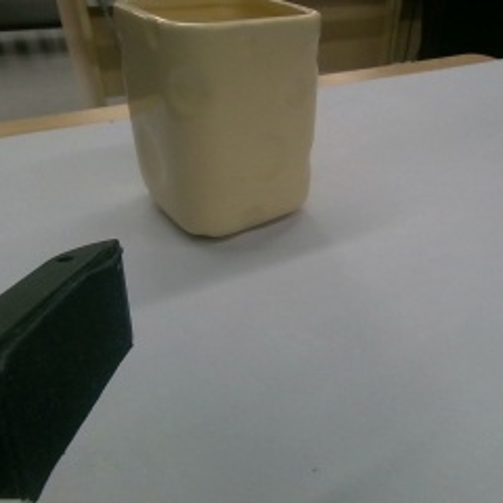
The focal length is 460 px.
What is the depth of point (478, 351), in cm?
19.8
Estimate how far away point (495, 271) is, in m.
0.245
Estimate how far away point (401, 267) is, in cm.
24.4
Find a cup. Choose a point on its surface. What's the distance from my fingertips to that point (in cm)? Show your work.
Where the fingertips would meet: at (346, 259), depth ≈ 11.2 cm
Cup: at (219, 55), depth ≈ 19.1 cm
Forward = object depth − fingertip depth = 19.1 − 11.2 = 7.9 cm
Right of the fingertips ≈ -4.7 cm
Down from the fingertips ≈ -8.5 cm
Total distance = √(forward² + right² + down²) = √(7.9² + (-4.7)² + (-8.5)²) = 12.5 cm
